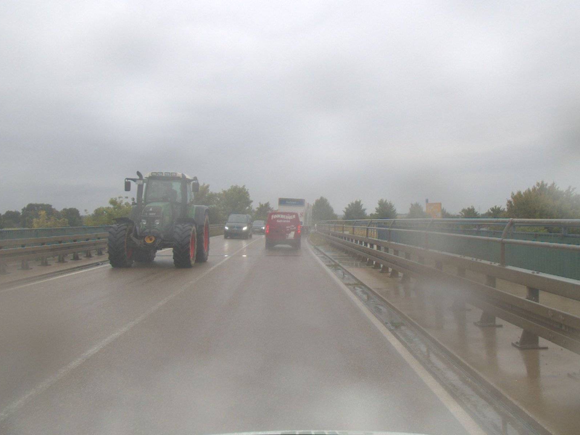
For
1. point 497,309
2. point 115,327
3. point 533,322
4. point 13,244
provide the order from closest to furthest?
point 533,322
point 497,309
point 115,327
point 13,244

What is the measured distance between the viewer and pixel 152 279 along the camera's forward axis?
14.2 metres

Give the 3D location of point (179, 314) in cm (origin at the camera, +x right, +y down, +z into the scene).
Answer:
(-169, 142, 904)

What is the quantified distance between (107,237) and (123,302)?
17.2 meters

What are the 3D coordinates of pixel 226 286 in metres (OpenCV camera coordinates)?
(-1.37, 1.42, 12.63)

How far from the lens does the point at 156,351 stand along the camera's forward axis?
6.73m

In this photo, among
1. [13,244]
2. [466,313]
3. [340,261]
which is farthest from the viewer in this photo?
[340,261]

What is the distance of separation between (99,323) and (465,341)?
4.91m

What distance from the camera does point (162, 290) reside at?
12.1 m

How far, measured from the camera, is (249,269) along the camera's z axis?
1700cm

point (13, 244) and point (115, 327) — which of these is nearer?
point (115, 327)

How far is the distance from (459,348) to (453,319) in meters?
1.78

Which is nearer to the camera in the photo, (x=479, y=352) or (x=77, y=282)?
(x=479, y=352)

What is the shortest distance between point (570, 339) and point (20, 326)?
6.71m

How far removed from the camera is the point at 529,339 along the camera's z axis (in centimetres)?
652

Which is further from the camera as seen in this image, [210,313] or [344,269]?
[344,269]

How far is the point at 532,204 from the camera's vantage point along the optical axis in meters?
62.1

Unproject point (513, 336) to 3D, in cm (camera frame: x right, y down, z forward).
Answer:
(271, 137, 706)

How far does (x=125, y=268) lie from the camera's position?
17554 mm

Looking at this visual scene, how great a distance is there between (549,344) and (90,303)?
23.7 ft

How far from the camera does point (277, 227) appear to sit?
2932cm

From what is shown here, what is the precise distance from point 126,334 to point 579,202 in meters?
70.6

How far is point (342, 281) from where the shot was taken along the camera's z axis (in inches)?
543
